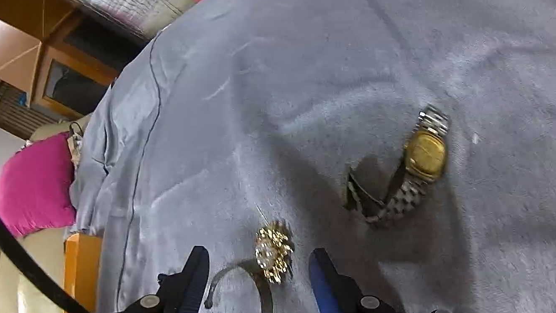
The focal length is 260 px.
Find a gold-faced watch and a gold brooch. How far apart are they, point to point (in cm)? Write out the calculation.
Gold-faced watch: at (423, 153), depth ≈ 11.6 cm
Gold brooch: at (274, 256), depth ≈ 15.3 cm
Offset across the image ≈ 9.9 cm
Depth offset = 15.3 − 11.6 = 3.7 cm
Straight-line distance = √(offset across the image² + depth offset²) = √(9.9² + 3.7²) = 10.6 cm
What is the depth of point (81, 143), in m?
0.699
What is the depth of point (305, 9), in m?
0.243
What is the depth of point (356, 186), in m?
0.135
